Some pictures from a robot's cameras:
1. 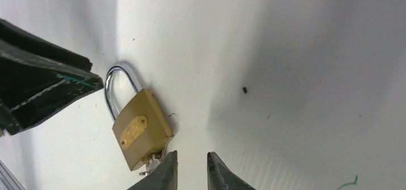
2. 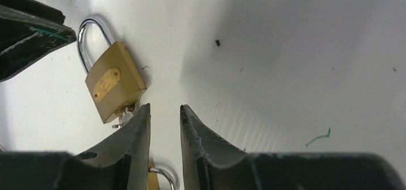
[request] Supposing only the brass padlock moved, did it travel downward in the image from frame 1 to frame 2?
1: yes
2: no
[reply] 2
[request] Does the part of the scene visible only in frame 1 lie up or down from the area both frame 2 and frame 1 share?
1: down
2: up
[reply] 2
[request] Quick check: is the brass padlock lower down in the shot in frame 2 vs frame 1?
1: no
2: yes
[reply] 1
